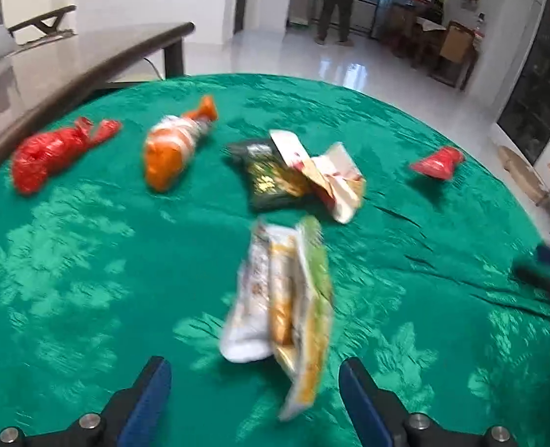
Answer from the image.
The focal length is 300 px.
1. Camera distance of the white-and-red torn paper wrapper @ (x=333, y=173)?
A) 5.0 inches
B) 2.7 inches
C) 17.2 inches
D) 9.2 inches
D)
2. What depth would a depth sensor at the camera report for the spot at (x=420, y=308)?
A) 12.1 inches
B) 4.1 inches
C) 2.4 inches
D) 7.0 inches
D)
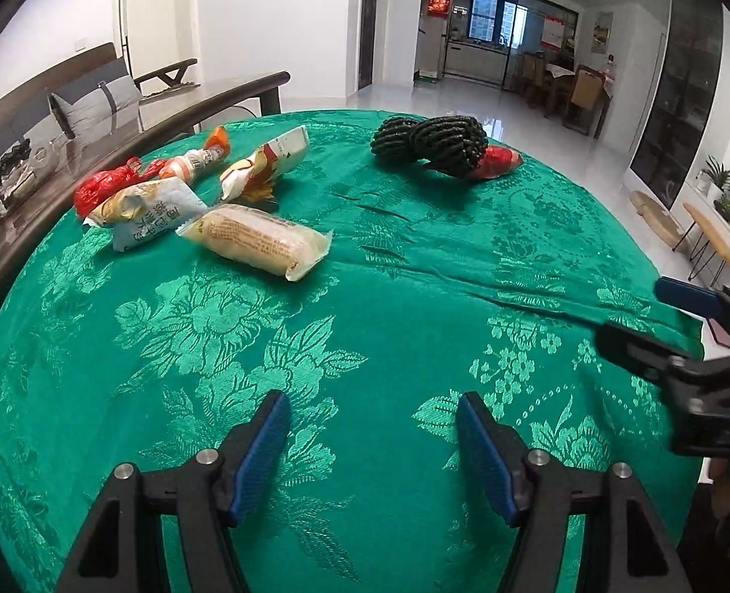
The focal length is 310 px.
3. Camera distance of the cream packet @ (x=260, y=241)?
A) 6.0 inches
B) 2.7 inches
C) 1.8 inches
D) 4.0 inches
A)
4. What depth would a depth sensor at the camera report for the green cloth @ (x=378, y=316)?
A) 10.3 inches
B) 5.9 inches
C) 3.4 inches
B)
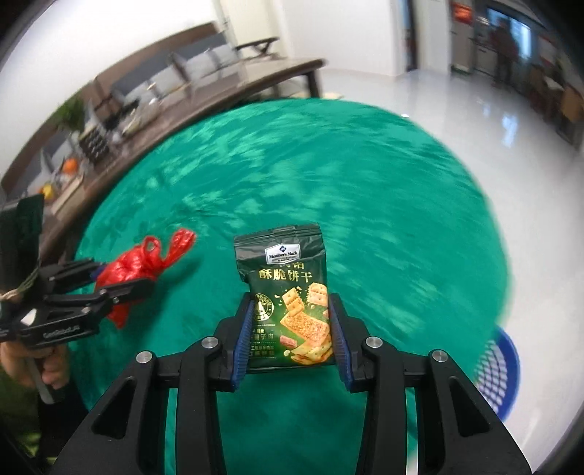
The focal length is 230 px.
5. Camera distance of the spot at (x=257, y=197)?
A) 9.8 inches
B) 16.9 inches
A)
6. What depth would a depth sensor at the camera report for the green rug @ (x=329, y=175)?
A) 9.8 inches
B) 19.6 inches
A)
